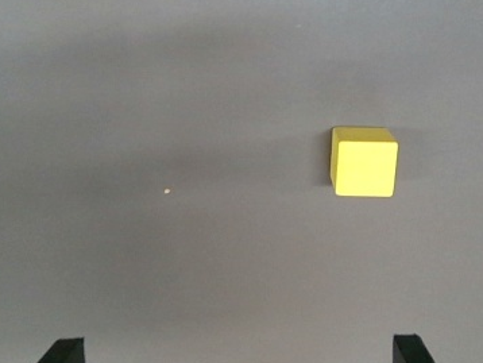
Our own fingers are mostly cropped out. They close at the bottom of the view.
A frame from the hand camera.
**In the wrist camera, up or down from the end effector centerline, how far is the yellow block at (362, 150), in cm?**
3.2 cm up.

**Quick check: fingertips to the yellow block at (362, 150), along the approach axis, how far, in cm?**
~28.1 cm.

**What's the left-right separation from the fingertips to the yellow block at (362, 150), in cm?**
8.7 cm right.

